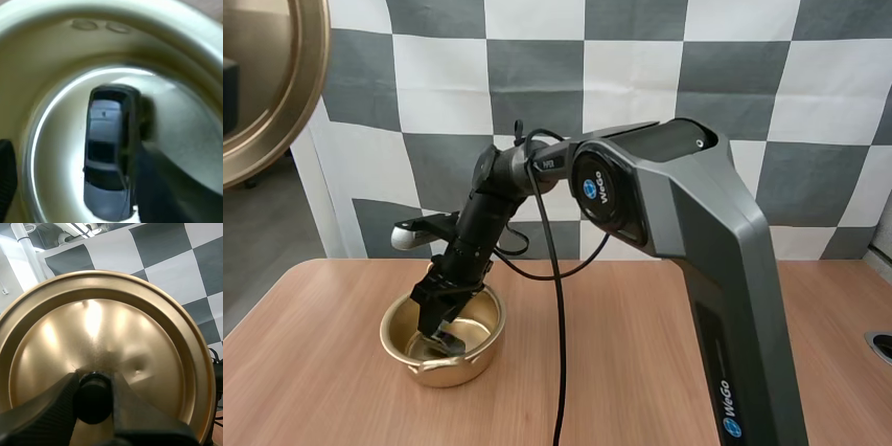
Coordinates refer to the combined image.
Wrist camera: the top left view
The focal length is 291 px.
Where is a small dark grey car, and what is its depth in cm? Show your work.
Pixel: (110, 163)
Edges: (107, 221), (114, 86)
Apparent span = sqrt((114 - 107)**2 + (221 - 86)**2) = 135 px
Physical span ~ 5.9 cm
Distance from the camera = focal length * physical span / apparent span = 291 * 5.9 / 135 = 12.7 cm
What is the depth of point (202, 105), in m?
0.14
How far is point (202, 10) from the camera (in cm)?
15.1
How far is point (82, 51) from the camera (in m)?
0.15
